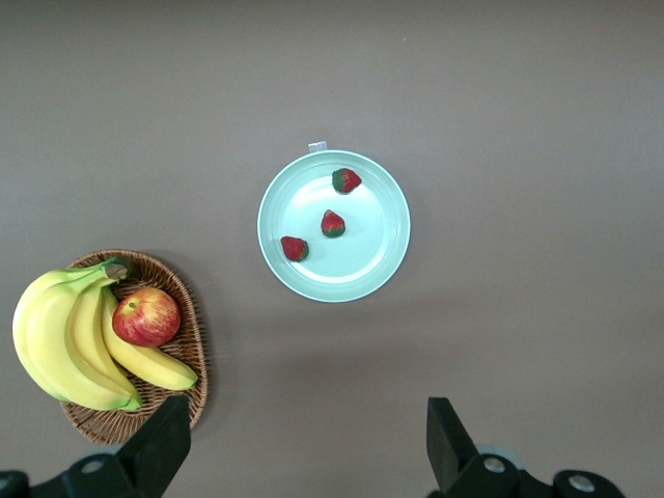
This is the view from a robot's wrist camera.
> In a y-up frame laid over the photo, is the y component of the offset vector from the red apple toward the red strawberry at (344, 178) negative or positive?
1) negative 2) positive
2) positive
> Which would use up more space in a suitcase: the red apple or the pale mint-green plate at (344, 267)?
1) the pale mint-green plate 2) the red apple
1) the pale mint-green plate
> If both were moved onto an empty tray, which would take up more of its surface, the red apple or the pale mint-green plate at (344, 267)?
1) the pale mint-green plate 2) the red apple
1) the pale mint-green plate
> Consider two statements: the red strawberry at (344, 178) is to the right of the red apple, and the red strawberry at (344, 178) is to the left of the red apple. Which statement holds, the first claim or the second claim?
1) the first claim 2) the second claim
1) the first claim
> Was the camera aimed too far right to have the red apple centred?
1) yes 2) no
1) yes
